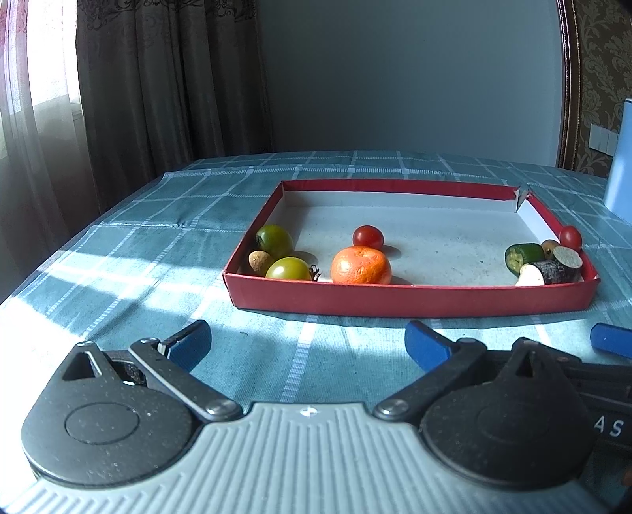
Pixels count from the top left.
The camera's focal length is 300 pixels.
How far back from the lens is the surface at column 414, row 255 in cm? Leave out the unit.
Answer:
25.5
How far back from the lens is the surface at column 255, row 378 in cm? Leave out the unit.
Answer:
16.3
How far back from the lens is the surface at column 288, row 123 in cm? Leave out the unit.
Answer:
121.8
How far back from the lens is the surface at column 301, row 76 in cm? Leave out the unit.
Answer:
107.6
